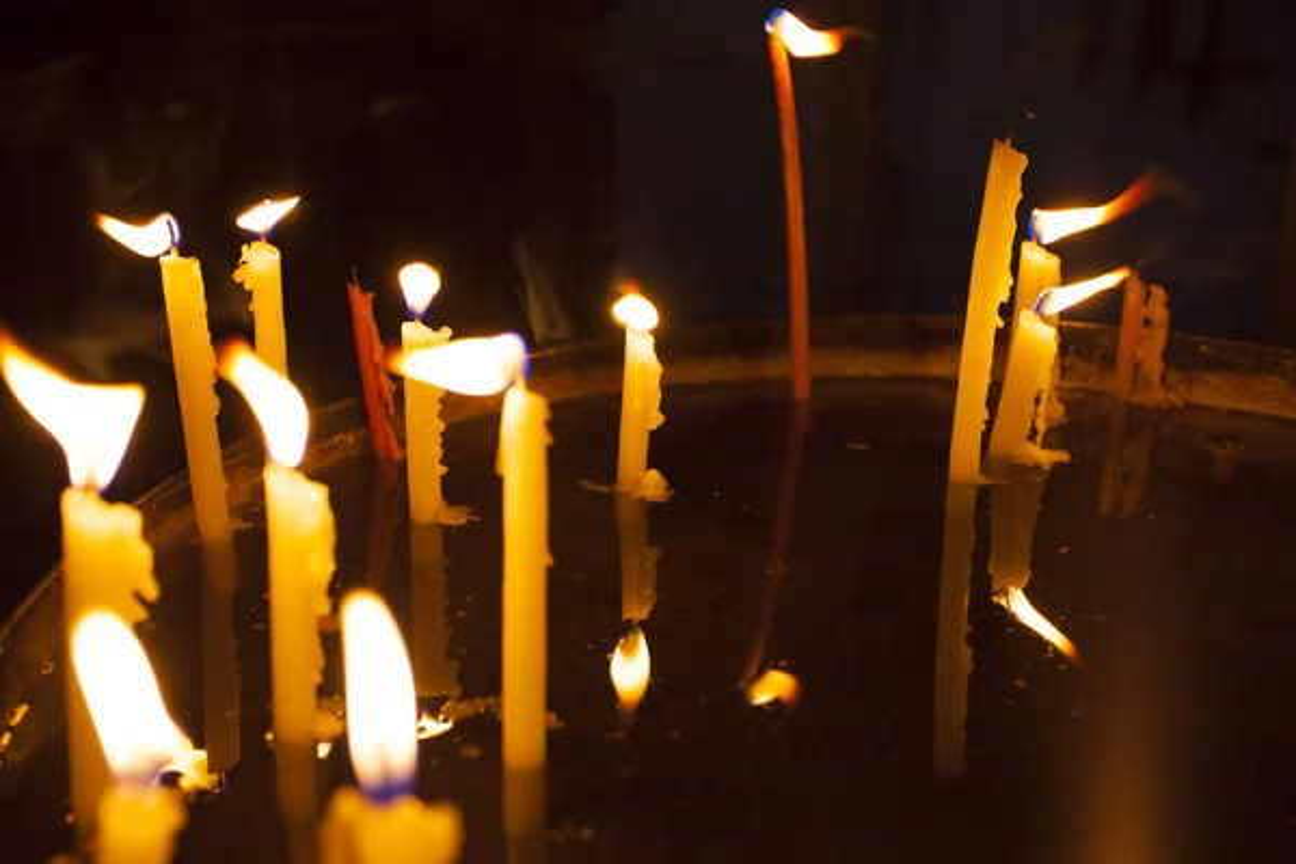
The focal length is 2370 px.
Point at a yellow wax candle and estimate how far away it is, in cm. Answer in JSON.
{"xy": [517, 551], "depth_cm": 62.5}
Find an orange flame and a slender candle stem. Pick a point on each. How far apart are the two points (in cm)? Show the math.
Orange flame: pixel (124, 698), depth ≈ 55.5 cm
Slender candle stem: pixel (791, 214), depth ≈ 93.4 cm
Gap across the image ≈ 23.3 cm
Depth gap = 93.4 - 55.5 = 37.9 cm
Distance = √(gap across the image² + depth gap²) = √(23.3² + 37.9²) = 44.5 cm
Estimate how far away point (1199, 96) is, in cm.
120.5
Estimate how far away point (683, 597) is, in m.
0.761
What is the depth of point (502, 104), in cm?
115.9
